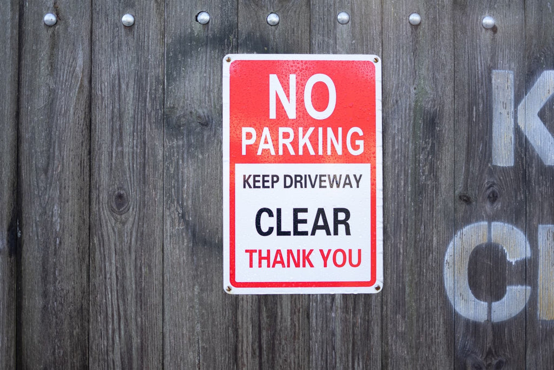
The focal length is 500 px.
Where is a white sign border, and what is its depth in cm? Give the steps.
Location: (378, 175)
Endpoints: (300, 53), (305, 293)
Apparent span = sqrt((305 - 300)^2 + (293 - 53)^2) = 240 px
Real span: about 30.5 cm
Distance from the camera = focal length * real span / apparent span = 500 * 30.5 / 240 = 63.5 cm
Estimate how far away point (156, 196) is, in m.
0.64
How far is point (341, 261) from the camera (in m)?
0.64
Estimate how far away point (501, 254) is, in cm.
64.4
